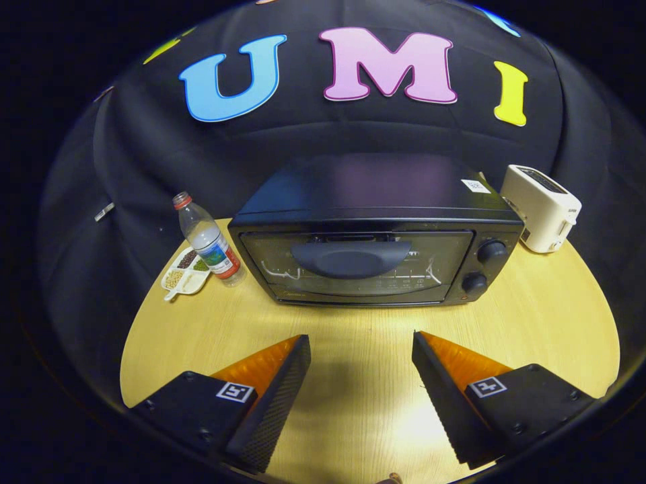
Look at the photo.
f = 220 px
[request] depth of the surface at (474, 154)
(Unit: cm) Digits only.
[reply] 53.1
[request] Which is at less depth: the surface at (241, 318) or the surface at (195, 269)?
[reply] surface at (241, 318)
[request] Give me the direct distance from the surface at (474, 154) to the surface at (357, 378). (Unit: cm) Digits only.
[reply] 77.2
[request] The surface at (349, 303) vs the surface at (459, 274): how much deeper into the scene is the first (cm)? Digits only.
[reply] 7.6
